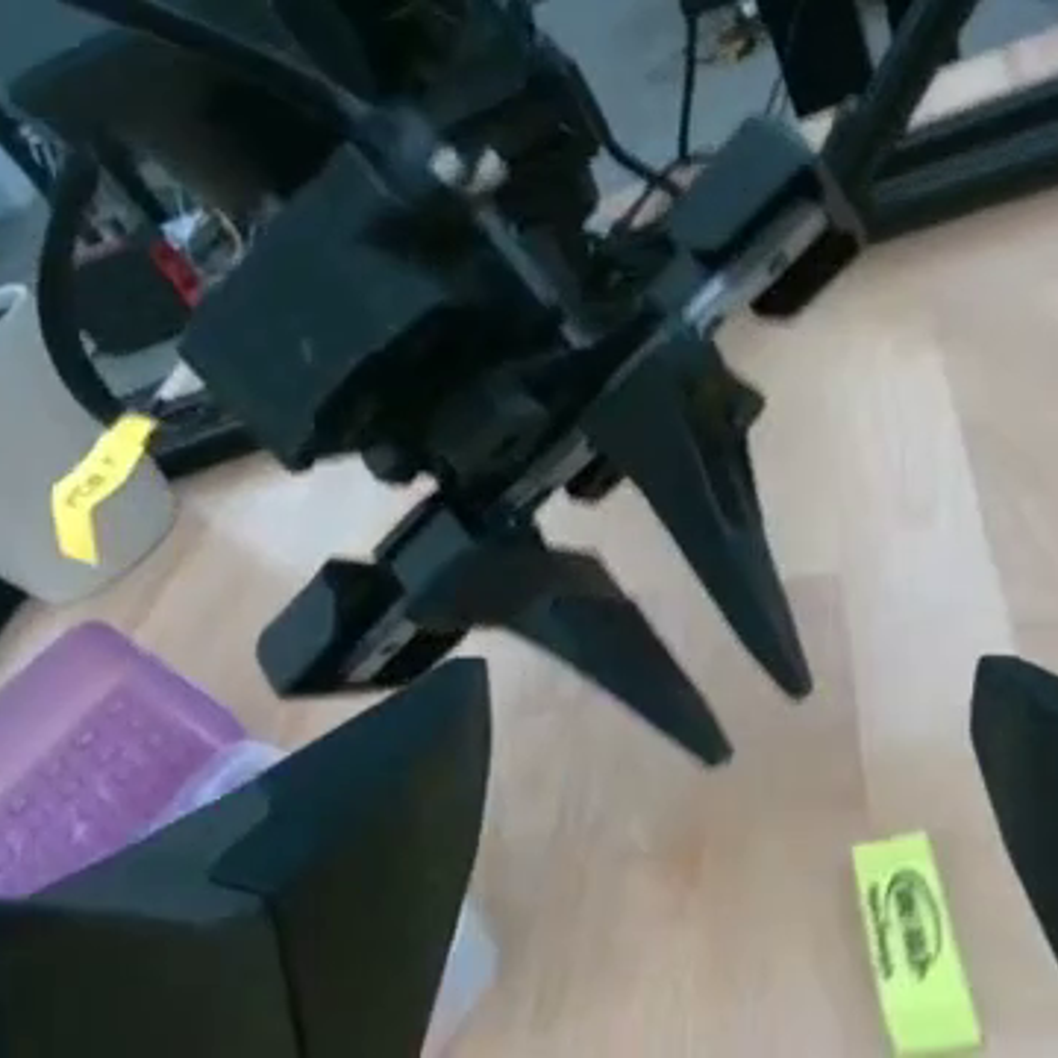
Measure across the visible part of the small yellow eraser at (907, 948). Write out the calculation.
Real size: about 2.0 cm
Endpoints: (870, 958), (953, 936)
Size in the image = sqrt((953 - 870)^2 + (958 - 936)^2) = 86 px
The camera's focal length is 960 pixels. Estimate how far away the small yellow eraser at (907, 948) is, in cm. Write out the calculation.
Distance = focal length * real size / size in the image = 960 * 2.0 / 86 = 22.3 cm
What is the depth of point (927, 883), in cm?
23.1
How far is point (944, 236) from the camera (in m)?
0.445
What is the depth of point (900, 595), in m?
0.305
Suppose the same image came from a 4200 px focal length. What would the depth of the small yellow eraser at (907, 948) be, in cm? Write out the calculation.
Distance = focal length * real size / size in the image = 4200 * 2.0 / 86 = 97.7 cm
